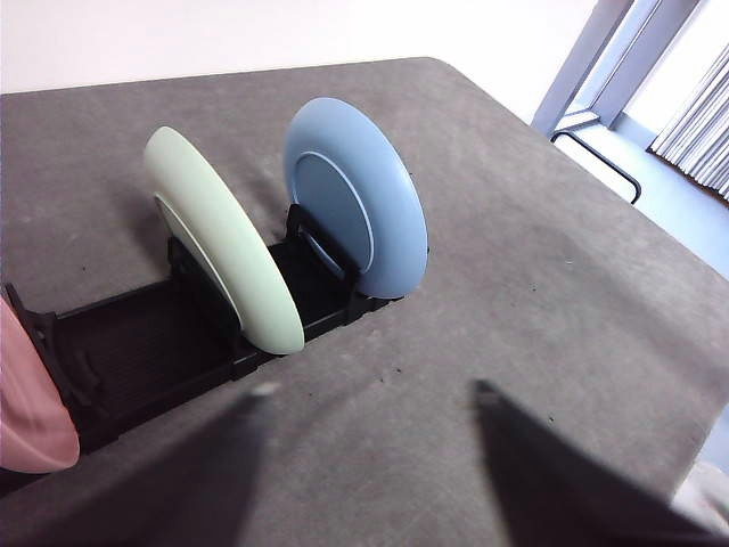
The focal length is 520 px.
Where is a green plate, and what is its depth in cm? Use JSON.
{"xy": [223, 253], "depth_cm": 32.5}
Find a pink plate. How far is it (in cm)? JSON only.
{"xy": [32, 399], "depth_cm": 33.2}
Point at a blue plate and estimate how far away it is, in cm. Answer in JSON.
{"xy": [355, 196], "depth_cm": 41.1}
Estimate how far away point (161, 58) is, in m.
0.71
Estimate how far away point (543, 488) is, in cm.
8.3
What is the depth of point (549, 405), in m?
0.55
